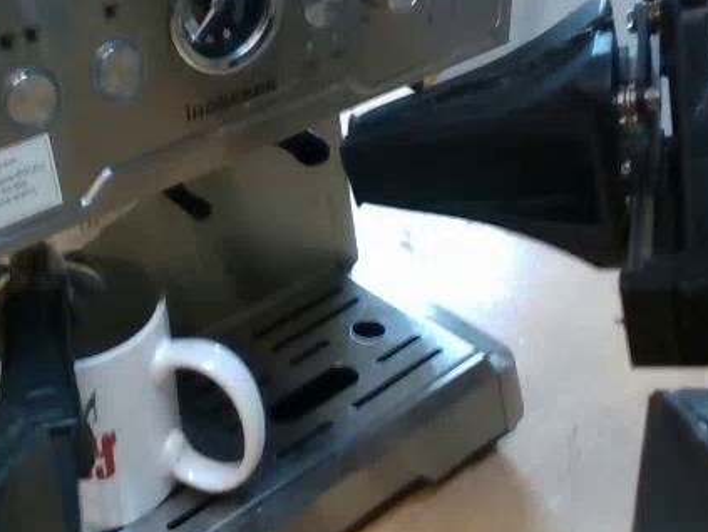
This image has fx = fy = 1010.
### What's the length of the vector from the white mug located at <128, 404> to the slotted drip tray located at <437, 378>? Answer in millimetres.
About 174 mm apart.

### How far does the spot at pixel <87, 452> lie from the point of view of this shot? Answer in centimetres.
Approximately 29.8 cm.

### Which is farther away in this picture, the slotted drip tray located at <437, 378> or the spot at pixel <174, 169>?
The slotted drip tray located at <437, 378>.

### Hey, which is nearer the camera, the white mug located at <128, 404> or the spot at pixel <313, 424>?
It looks like the white mug located at <128, 404> is nearer.

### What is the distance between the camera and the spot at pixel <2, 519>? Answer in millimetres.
Looks like 99 mm.

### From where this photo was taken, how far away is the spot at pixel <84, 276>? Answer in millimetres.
Roughly 407 mm.

